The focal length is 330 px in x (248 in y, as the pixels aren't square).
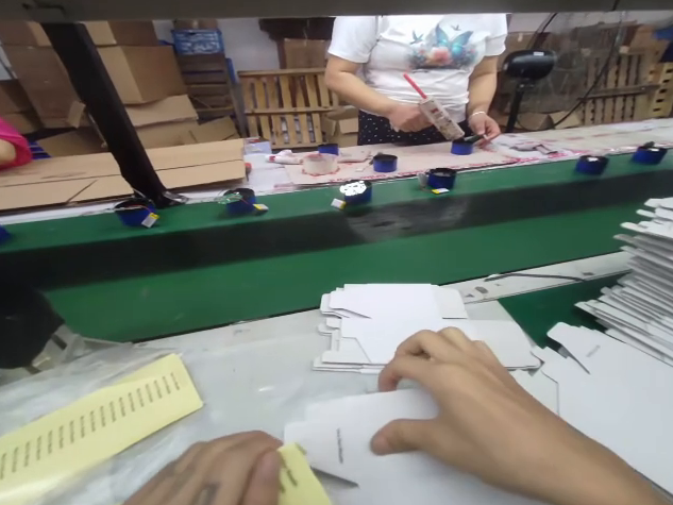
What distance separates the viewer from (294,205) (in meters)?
0.663

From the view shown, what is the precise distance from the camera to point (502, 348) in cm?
34.7

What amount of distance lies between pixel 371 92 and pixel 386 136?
0.596 ft

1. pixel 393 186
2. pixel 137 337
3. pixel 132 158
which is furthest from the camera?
pixel 393 186

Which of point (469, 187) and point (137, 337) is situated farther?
point (469, 187)

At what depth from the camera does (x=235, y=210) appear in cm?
65.4

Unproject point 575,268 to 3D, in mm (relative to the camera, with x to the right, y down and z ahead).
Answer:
(327, 26, 461)

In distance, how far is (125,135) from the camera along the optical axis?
551 millimetres

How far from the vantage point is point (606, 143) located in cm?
89.9

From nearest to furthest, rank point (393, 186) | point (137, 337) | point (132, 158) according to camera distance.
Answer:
point (137, 337), point (132, 158), point (393, 186)

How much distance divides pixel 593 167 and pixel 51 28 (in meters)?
1.073

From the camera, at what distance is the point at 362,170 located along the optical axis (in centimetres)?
78.8

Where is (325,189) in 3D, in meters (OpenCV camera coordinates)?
(-0.025, -0.185, 0.707)

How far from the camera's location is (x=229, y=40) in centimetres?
270.5

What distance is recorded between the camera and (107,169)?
34.35 inches

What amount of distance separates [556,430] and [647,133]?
1330mm

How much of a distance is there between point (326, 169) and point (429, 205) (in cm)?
28.6

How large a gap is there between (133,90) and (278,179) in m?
1.795

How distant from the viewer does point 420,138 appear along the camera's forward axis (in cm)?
96.0

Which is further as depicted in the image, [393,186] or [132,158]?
[393,186]

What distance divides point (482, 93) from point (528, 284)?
87.0 cm

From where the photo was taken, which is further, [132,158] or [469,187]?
[469,187]

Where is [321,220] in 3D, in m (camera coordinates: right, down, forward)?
(-0.027, -0.082, 0.622)
